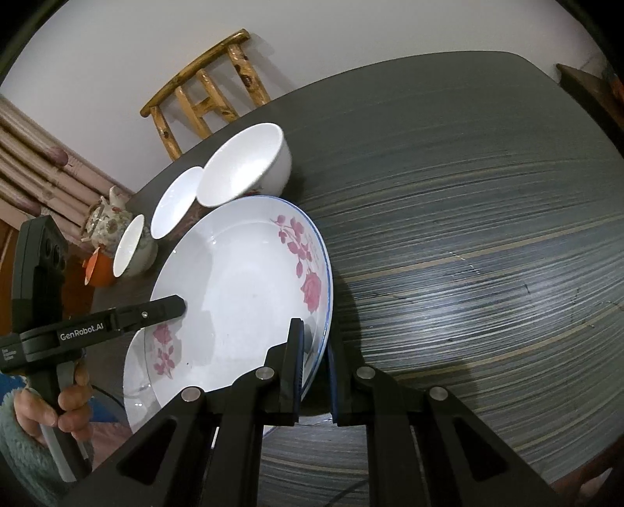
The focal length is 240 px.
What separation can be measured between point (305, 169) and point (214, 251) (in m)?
0.137

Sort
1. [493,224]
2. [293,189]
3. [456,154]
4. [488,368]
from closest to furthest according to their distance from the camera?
1. [488,368]
2. [493,224]
3. [456,154]
4. [293,189]

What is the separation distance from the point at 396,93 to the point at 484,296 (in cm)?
27.3

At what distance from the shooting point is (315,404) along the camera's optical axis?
155 mm

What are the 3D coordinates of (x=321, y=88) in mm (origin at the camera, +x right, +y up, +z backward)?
(17, 293, -327)

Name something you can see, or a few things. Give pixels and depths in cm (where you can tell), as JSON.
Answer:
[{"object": "orange cup", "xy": [97, 268]}, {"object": "patterned teapot", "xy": [105, 222], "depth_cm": 41.7}]

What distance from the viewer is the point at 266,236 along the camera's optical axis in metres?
0.165

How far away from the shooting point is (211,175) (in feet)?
0.822

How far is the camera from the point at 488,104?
0.590ft

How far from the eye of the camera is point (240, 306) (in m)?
0.173

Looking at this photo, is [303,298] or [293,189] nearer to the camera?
[303,298]

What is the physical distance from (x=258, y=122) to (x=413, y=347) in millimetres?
405

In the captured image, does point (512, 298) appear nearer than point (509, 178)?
Yes

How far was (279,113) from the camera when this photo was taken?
343mm

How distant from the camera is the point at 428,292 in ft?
0.502

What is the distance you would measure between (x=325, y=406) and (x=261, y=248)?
0.123 m

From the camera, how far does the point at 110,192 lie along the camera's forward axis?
44.9 centimetres

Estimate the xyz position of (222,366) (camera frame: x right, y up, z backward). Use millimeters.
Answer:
(-66, -77, -163)
